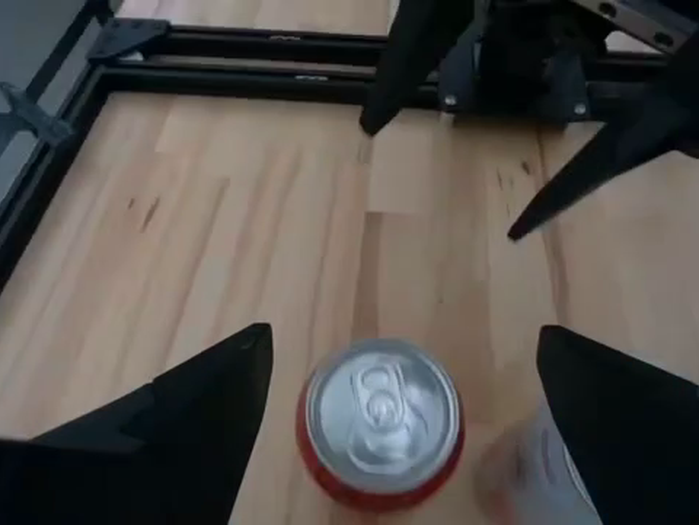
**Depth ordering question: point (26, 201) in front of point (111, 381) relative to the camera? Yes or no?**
no

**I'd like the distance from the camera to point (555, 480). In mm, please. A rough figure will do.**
159

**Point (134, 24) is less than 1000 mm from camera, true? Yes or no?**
yes

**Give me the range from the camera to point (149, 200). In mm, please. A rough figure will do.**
377

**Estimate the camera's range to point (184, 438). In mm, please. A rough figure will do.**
65

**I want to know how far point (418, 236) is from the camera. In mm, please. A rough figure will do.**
350

